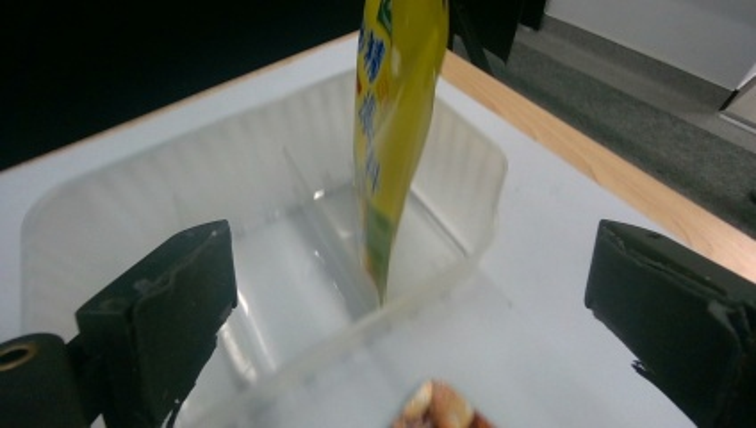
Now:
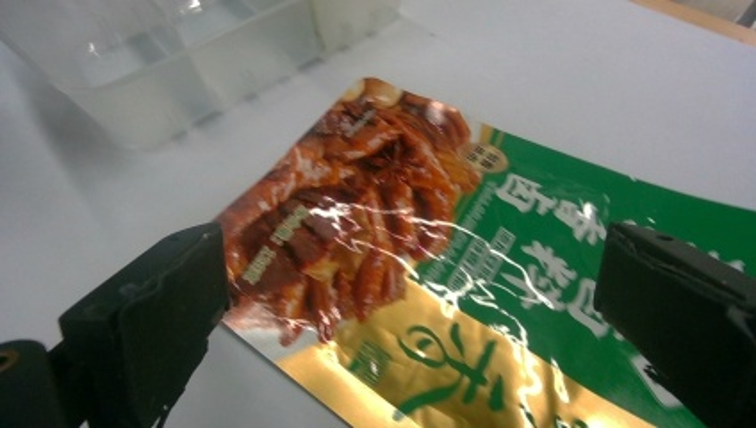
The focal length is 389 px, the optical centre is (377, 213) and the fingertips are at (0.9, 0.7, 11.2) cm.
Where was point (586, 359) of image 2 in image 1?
out of view
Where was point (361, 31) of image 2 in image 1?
[433, 296]
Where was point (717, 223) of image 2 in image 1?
out of view
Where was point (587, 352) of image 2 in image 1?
out of view
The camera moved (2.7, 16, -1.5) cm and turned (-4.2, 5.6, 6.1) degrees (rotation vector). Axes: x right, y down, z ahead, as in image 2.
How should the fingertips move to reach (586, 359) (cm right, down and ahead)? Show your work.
In image 1: out of view, so can't triangulate
Estimated depth ≈ 14.5 cm
Right of the camera = (x − centre x) × depth ÷ focal length = (586 − 377) × 14.5 ÷ 389 = 7.8 cm
Down from the camera = (y − centre y) × depth ÷ focal length = (359 − 213) × 14.5 ÷ 389 = 5.4 cm
Offset = (right, down, depth) − fingertips = (7.8, 5.4, 14.5) − (0.9, 0.7, 11.2) = (6.9, 4.7, 3.3) cm
Between the fingers? no
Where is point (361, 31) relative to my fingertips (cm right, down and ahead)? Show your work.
In image 1: (433, 296)
Lens distortion: small
With the camera's turn undone = (433, 296) rotated by (4.2, -5.6, -6.1) degrees = (401, 262)
Shift in y = 262 − 31 = 231 px
Pixels from centre = 262 − 213 = 49 px
Depth = (focal length × move down − pixels from centre × move ahead) ÷ shift = (389 × 16 − 49 × (-1.5)) ÷ 231 = (6224 − (-73.5)) ÷ 231 = 6297.5 ÷ 231 = 27.3 cm
Right of the camera = (x − centre x) × depth ÷ focal length = (361 − 377) × 27.3 ÷ 389 = -1.1 cm
Down from the camera = (y − centre y) × depth ÷ focal length = (31 − 213) × 27.3 ÷ 389 = -12.8 cm
Offset = (right, down, depth) − fingertips = (-1.1, -12.8, 27.3) − (0.9, 0.7, 11.2) = (-2.0, -13.5, 16.1) cm
Between the fingers? no
